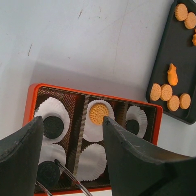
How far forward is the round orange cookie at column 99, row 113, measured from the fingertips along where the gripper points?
Roughly 14.6 centimetres.
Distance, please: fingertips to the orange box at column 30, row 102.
Roughly 17.8 centimetres.
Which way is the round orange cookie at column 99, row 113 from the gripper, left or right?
Right.
